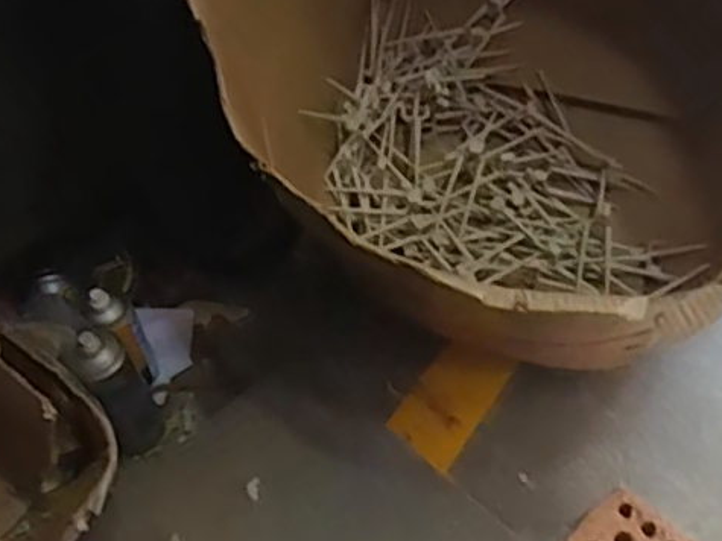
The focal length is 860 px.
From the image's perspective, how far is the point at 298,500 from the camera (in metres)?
0.938

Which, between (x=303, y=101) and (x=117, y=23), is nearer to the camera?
(x=117, y=23)

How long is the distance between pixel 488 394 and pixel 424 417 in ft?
0.311

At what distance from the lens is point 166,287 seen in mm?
1266

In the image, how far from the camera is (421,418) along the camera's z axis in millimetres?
1149

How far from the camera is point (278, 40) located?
108.4cm

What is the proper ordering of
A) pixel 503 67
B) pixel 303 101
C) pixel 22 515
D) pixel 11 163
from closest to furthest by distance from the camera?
pixel 22 515
pixel 11 163
pixel 303 101
pixel 503 67

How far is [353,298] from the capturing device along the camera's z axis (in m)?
1.219

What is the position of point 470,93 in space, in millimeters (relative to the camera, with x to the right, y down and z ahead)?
(165, -267, 1292)

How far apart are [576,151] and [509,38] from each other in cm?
20.8

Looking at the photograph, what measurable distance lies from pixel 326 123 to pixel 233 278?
0.874 ft

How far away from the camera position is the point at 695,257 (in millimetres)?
1209

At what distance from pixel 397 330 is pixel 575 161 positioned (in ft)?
1.213

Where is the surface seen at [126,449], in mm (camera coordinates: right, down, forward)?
(-291, 222, 1066)

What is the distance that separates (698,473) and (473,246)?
0.419 m

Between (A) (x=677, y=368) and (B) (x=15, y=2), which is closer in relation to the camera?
(B) (x=15, y=2)

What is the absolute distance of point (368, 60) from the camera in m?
1.302

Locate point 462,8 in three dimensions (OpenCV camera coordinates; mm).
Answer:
(168, -434, 1418)

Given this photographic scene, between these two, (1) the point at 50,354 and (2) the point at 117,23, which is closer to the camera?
(1) the point at 50,354

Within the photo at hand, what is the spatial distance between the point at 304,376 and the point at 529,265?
14.02 inches

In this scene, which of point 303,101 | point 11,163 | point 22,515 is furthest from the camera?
point 303,101

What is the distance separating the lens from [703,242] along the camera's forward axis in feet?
3.971

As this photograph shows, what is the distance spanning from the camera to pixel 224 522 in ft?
3.081
